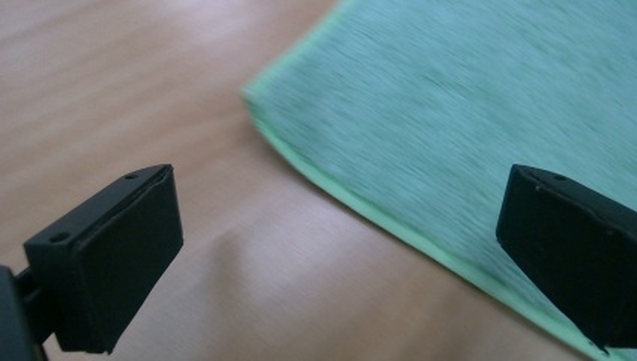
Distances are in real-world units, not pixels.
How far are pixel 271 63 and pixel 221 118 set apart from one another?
0.036 metres

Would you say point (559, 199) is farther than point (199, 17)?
No

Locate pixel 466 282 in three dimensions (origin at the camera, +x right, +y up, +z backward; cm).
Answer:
(5.2, -3.5, -11.3)

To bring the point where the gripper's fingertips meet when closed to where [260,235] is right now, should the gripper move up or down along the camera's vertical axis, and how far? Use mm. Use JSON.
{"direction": "down", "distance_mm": 25}

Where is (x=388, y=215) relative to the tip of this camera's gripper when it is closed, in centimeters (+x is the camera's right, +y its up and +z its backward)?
(2.2, -1.8, -1.5)

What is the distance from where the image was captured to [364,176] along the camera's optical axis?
130 millimetres

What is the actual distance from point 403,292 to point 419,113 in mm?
75

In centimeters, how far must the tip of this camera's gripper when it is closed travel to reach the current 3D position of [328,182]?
2.2

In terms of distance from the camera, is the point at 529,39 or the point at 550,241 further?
the point at 529,39

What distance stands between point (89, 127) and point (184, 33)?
64mm

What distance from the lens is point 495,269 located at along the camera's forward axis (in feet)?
0.376

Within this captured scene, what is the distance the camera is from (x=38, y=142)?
13.8cm

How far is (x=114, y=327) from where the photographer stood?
0.207 ft

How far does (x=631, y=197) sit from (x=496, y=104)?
6.1 cm

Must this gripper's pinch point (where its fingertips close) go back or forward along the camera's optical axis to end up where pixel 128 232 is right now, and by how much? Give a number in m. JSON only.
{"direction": "back", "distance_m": 0.042}

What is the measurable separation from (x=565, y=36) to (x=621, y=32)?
0.091ft

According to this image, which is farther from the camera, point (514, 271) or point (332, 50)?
point (332, 50)

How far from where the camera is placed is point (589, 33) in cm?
16.1

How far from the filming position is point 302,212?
124 mm

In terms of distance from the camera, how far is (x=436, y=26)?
0.163 m

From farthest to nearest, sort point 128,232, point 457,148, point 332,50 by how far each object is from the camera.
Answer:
1. point 332,50
2. point 457,148
3. point 128,232

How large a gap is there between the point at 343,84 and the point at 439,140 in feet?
0.161

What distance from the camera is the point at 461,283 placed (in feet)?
0.371

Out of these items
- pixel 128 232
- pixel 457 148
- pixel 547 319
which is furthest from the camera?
pixel 457 148

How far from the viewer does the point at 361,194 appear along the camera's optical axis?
4.99 inches

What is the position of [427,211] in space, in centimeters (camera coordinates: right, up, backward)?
(4.1, -1.2, -12.4)

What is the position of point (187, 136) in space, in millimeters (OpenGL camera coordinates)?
(-56, 19, -139)
